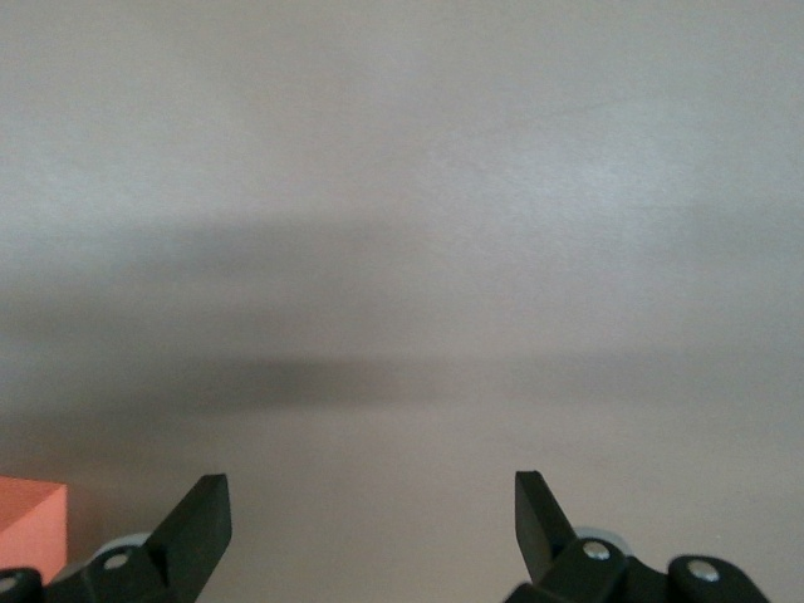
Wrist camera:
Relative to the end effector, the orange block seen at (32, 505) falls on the left.
